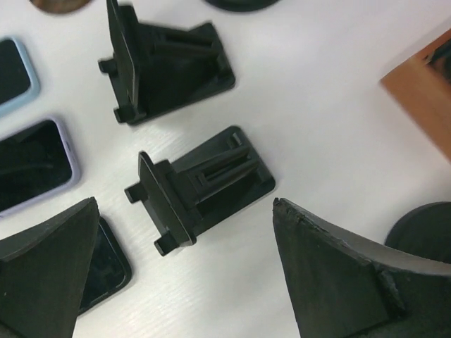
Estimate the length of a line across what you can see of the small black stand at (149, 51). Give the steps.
Actual span ~ 11.3 cm
Edges: (101, 70), (214, 27)
Span in pixels = sqrt((214 - 101)**2 + (70 - 27)**2) = 121 px
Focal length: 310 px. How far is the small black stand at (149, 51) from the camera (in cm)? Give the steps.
Distance from the camera = focal length * actual span / span in pixels = 310 * 11.3 / 121 = 29.0 cm
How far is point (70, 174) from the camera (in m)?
0.291
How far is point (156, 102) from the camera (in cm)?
28.9
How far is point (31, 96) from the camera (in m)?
0.308
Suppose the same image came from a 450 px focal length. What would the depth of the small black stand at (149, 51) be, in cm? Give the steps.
Distance from the camera = focal length * actual span / span in pixels = 450 * 11.3 / 121 = 42.0 cm
